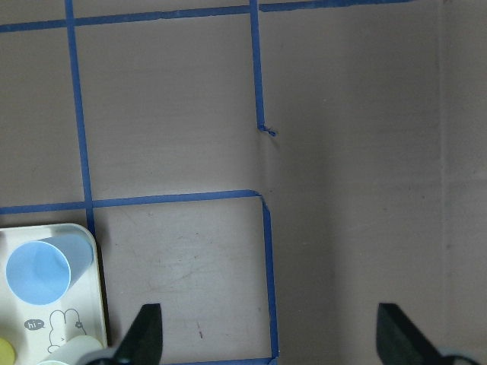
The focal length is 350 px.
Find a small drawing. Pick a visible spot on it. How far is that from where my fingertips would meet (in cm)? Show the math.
Where the fingertips would meet: at (272, 310), depth ≈ 16.0 cm
Small drawing: at (33, 325), depth ≈ 49.7 cm
Forward = object depth − fingertip depth = 49.7 − 16.0 = 33.7 cm
Right of the fingertips ≈ -31.2 cm
Down from the fingertips ≈ 14.2 cm
Straight-line distance = √(forward² + right² + down²) = √(33.7² + (-31.2)² + 14.2²) = 48.1 cm
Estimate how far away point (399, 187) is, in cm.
47.5
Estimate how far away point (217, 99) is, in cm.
46.8
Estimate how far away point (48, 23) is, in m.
0.462
